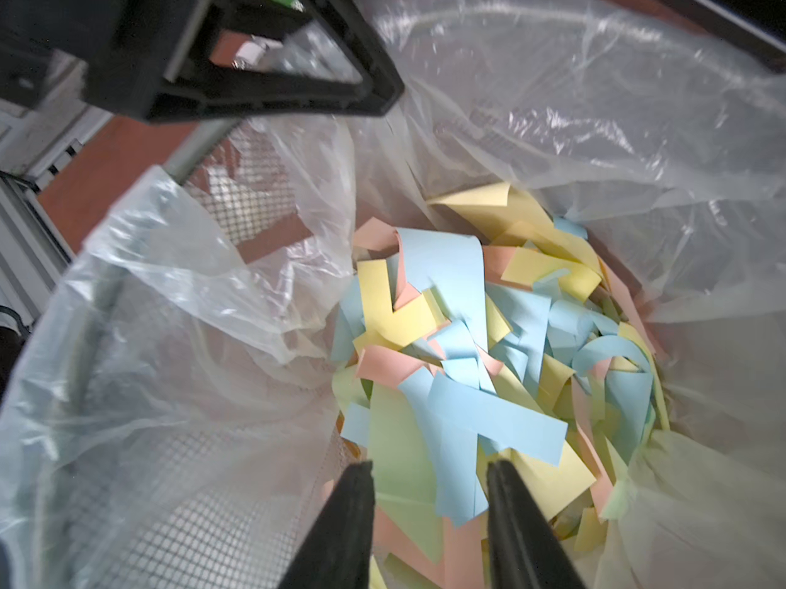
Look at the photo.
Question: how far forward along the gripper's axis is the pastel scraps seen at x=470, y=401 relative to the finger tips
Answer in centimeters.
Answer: 9.6 centimetres.

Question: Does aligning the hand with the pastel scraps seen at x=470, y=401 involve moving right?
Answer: Yes.

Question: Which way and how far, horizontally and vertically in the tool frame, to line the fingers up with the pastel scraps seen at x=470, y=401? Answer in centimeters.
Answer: Right: 1.7 centimetres; down: 7.2 centimetres.

